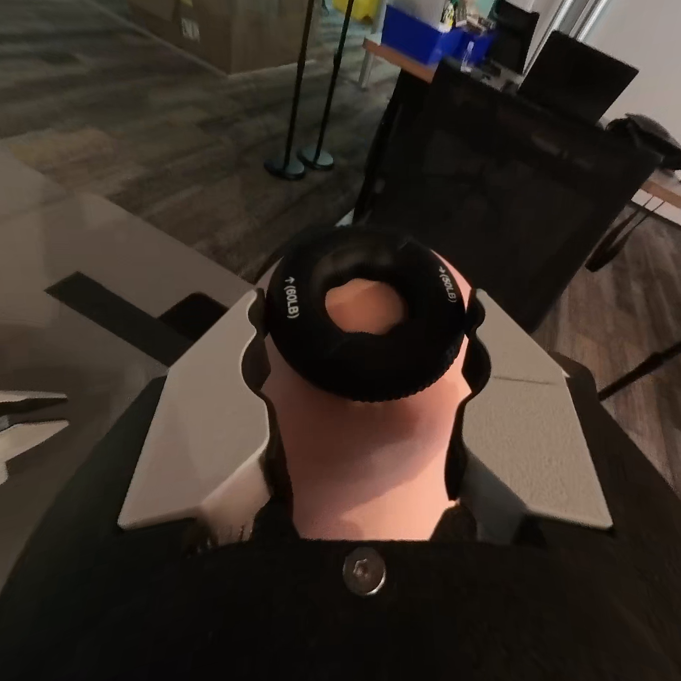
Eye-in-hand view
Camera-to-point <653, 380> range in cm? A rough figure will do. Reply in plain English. That's 182 cm.
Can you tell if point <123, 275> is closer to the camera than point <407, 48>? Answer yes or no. yes
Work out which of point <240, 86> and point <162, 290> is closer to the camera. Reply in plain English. Should be point <162, 290>.
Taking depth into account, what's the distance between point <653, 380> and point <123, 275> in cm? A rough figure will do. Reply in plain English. 241 cm or so.
